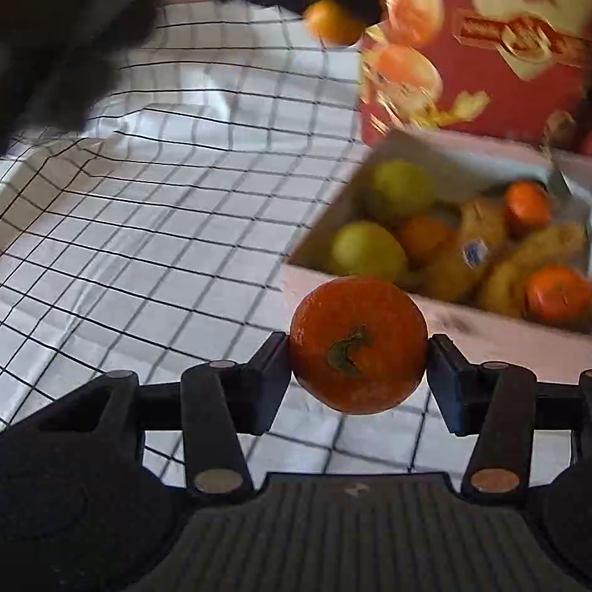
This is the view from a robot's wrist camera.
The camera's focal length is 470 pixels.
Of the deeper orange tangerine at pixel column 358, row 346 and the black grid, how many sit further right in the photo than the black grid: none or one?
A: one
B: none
A: one
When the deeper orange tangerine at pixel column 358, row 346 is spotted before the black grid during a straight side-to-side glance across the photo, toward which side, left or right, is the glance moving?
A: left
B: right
A: left
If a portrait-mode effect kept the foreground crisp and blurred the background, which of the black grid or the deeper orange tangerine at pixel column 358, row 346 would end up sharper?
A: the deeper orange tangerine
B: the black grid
A: the deeper orange tangerine
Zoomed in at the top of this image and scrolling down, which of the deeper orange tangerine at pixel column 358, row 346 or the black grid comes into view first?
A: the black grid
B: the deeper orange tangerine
A: the black grid
